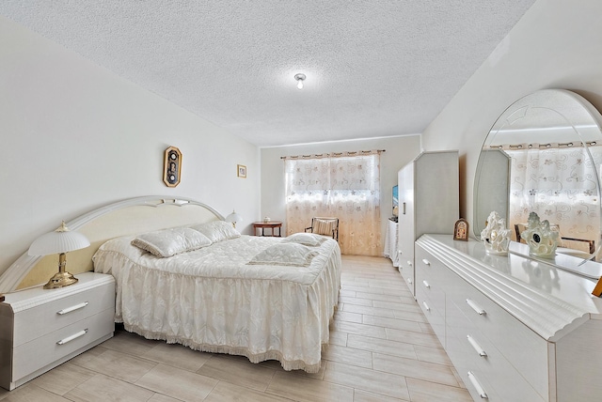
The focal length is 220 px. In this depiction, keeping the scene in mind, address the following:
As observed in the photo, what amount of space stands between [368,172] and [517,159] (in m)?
3.33

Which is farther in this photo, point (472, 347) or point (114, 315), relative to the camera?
point (114, 315)

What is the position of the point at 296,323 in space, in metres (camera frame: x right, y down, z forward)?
(-0.03, 0.88, 1.58)

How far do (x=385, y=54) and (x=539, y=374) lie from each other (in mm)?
2332

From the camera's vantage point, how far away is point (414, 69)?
2.26 m

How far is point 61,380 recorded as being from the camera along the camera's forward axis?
1.54 meters

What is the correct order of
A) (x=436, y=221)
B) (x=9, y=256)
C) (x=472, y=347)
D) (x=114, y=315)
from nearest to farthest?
(x=472, y=347), (x=9, y=256), (x=114, y=315), (x=436, y=221)

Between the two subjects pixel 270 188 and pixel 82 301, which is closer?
pixel 82 301

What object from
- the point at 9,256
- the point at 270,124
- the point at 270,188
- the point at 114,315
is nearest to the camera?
the point at 9,256

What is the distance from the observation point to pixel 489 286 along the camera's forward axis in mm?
1166

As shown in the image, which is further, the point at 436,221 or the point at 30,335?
the point at 436,221

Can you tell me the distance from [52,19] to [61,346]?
8.05 feet

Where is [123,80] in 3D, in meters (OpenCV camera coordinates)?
(-1.97, -1.34, 2.46)

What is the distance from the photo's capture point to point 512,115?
169 centimetres

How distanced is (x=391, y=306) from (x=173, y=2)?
11.0 feet

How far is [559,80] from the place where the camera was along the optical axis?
4.38 ft

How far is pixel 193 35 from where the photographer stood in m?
1.79

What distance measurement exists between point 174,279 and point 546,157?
2.84 metres

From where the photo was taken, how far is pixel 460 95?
8.74 feet

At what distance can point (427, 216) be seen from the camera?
2582 millimetres

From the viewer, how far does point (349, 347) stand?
1868 millimetres

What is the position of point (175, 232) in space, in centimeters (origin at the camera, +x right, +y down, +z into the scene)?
(-142, 36, 250)

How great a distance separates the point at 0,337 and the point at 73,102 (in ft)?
6.25
